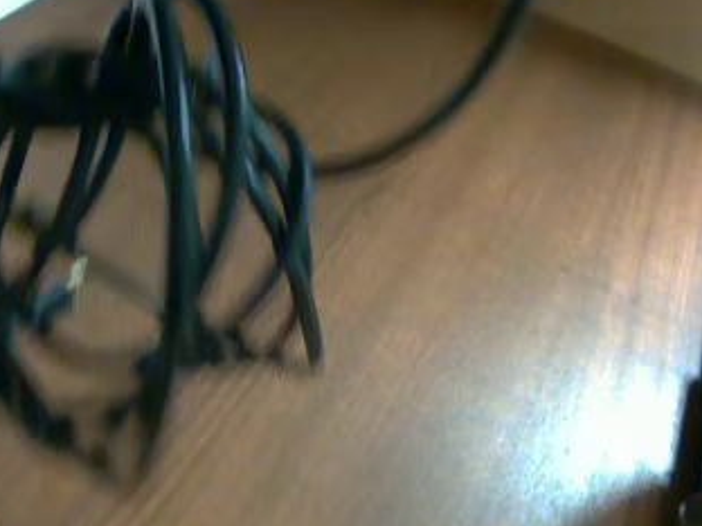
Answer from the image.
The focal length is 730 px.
Question: Of the spot at pixel [583, 138] and the spot at pixel [514, 509], which is a longer way from the camera?
[1] the spot at pixel [514, 509]
[2] the spot at pixel [583, 138]
Answer: 2

Question: The spot at pixel [676, 79] farther than the spot at pixel [75, 502] by?
[1] 15.1 cm
[2] 26.6 cm
[3] 47.0 cm
Answer: 3

Question: Say the depth of the spot at pixel [538, 398].
[1] 57.3 cm
[2] 40.7 cm
Answer: 1

Question: What is the depth value of the spot at pixel [399, 268]?
[1] 62.8 cm
[2] 35.5 cm
Answer: 1

Question: What's the straight distance from the spot at pixel [538, 398] over to the spot at pixel [676, 79]?
[1] 55.2 cm
[2] 18.1 cm
[3] 31.6 cm
Answer: 1

